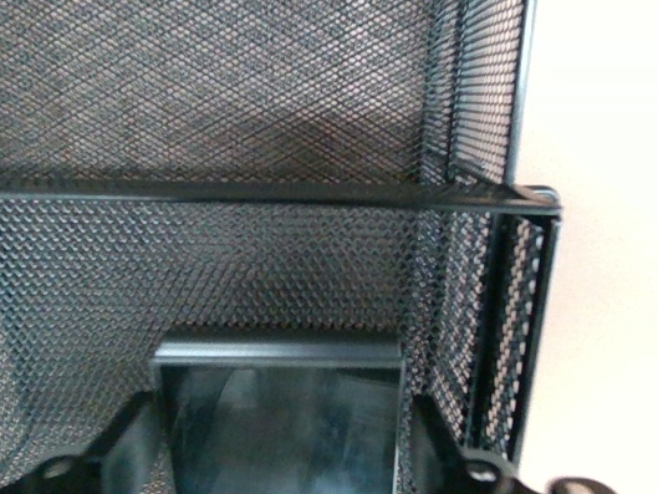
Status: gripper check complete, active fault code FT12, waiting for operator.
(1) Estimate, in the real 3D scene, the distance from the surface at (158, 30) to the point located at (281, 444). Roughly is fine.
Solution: 21 centimeters.
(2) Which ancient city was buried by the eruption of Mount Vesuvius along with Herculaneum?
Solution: Pompeii
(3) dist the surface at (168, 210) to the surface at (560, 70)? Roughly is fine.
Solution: 23 centimeters.
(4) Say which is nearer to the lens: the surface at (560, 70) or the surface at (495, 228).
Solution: The surface at (495, 228).
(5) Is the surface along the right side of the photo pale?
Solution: Yes, the surface on the right is pale.
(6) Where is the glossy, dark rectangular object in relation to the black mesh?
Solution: In front of the mesh
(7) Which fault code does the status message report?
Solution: The status message reports fault code FT12.
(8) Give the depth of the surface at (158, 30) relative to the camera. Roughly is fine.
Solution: 24 centimeters.
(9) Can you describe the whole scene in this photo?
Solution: A black wire mesh organizer or basket fills most of the view, with a dark rail running across it and a pale surface to the right. A glossy, dark rectangular object sits at the bottom, between the dark fingers of a gripper.
